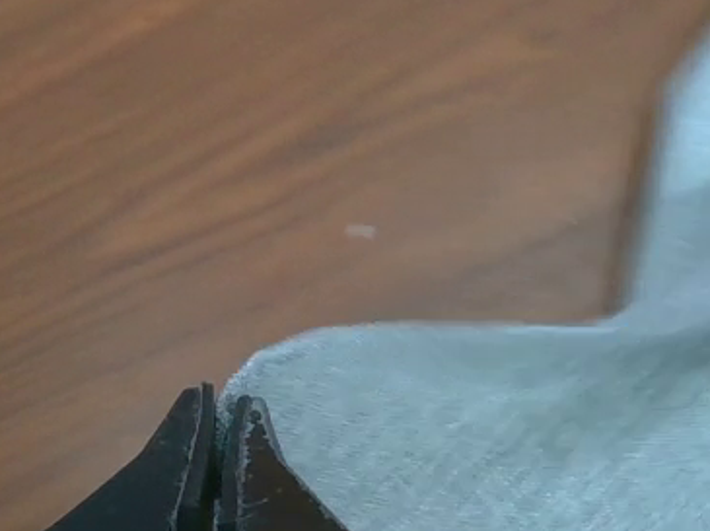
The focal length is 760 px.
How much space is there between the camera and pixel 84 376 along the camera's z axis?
33.6cm

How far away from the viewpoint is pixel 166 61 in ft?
1.212

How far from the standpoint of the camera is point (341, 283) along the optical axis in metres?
0.341

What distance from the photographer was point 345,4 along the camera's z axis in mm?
371

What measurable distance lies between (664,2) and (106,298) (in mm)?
290

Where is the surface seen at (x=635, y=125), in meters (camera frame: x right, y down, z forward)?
(0.123, -0.062, 0.352)

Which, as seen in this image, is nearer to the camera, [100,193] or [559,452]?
[559,452]

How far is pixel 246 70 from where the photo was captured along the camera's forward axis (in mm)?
366

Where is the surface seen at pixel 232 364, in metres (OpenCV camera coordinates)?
(-0.055, 0.044, 0.336)

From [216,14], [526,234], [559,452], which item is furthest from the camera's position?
[216,14]

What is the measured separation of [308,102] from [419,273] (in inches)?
3.83

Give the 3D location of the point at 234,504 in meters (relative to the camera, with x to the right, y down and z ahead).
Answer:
(-0.014, 0.028, 0.088)

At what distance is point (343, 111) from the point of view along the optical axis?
1.178 ft

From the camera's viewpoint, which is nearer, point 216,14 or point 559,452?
point 559,452

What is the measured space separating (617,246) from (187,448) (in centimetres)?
27.2

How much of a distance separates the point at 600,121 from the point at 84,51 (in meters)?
0.250

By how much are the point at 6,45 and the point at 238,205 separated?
6.05 inches

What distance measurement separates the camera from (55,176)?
0.359 metres

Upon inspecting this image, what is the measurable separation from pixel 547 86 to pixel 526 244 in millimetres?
75

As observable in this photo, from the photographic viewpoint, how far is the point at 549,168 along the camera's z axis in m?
0.349

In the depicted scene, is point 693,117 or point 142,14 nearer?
point 693,117

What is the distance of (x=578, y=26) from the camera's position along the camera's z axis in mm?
364

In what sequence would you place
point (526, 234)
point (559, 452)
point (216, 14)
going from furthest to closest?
1. point (216, 14)
2. point (526, 234)
3. point (559, 452)
